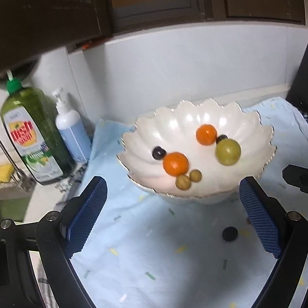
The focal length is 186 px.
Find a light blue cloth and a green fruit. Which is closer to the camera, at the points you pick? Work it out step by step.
Light blue cloth: at (163, 260), depth: about 20.4 cm
Green fruit: at (228, 151), depth: about 31.3 cm
Comparison: 20.4 < 31.3
Closer: light blue cloth
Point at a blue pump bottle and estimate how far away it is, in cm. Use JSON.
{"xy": [71, 128], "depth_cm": 35.3}
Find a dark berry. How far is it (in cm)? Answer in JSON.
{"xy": [230, 233], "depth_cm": 21.7}
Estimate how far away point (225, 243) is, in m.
0.214
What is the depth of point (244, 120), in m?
0.383
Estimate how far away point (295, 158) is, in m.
0.318
